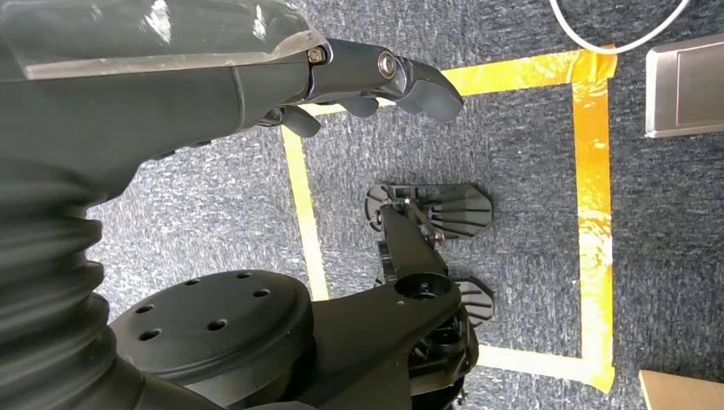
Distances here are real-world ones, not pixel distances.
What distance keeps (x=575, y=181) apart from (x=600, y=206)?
5.4 cm

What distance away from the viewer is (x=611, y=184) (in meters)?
0.567

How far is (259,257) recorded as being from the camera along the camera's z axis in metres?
0.958

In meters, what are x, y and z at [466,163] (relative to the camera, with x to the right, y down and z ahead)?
(0.186, -0.079, 0.658)

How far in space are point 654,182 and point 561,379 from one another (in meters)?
0.393

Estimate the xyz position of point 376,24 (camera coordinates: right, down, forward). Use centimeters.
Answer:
(2.5, -33.0, 66.3)

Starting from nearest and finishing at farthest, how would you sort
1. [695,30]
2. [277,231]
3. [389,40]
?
[695,30], [389,40], [277,231]

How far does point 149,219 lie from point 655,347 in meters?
1.266

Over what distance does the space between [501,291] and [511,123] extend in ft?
1.016

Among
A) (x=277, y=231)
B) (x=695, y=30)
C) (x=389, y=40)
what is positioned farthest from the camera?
(x=277, y=231)

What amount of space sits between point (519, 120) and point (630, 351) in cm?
43.6

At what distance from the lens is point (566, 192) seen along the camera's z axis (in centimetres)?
59.9

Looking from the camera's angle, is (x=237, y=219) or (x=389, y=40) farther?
(x=237, y=219)

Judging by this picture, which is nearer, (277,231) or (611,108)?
(611,108)

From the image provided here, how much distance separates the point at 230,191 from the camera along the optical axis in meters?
0.943

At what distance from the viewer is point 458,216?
677mm

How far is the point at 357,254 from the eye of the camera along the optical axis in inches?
32.19

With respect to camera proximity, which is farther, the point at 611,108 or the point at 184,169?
the point at 184,169

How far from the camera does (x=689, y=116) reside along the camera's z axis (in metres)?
0.503

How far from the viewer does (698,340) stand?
573 millimetres

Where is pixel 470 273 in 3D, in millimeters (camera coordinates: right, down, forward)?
(208, 127, 713)

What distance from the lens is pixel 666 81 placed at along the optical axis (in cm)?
50.4

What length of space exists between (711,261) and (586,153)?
23.6cm
